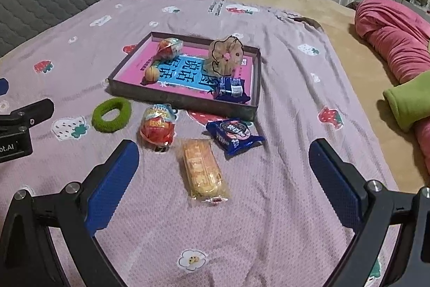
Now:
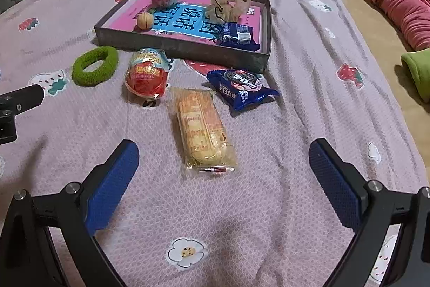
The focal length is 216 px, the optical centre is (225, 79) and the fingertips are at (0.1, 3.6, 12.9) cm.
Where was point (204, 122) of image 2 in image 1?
[205, 165]
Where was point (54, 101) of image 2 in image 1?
[78, 144]
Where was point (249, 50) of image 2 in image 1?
[240, 103]
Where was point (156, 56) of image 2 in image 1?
[165, 112]
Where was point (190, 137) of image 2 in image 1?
[194, 176]
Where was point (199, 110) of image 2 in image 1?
[200, 155]
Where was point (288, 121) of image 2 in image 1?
[271, 161]
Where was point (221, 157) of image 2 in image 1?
[217, 191]
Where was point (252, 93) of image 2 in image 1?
[242, 141]
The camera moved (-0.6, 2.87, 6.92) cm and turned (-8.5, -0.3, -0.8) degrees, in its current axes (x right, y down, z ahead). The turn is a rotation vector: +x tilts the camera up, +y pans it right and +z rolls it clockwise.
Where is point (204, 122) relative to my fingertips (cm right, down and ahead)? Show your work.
In image 1: (205, 165)
Lens distortion: small
Without the rotation = (205, 165) rotated by (8.5, 0.3, 0.8) degrees = (206, 129)
Shift in y = 129 - 122 = 7 px, too small to triangulate
Depth by eye ≈ 21.0 cm
Right of the camera = (x - centre x) × depth / focal length = (204 - 225) × 21.0 / 216 = -2.0 cm
Down from the camera = (y - centre y) × depth / focal length = (122 - 79) × 21.0 / 216 = 4.2 cm
Offset = (right, down, depth) - fingertips = (-2.0, 4.2, 21.0) - (0.1, 3.6, 12.9) = (-2.1, 0.6, 8.1) cm
Between the fingers? no
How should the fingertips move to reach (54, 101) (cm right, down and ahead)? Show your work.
In image 1: (78, 144)
Lens distortion: too large to triangulate
Depth by eye ≈ 22.5 cm
Right of the camera ≈ -23.3 cm
Down from the camera ≈ 3.0 cm
Offset = (right, down, depth) - fingertips = (-23.3, 3.0, 22.5) - (0.1, 3.6, 12.9) = (-23.4, -0.6, 9.6) cm
Between the fingers? no
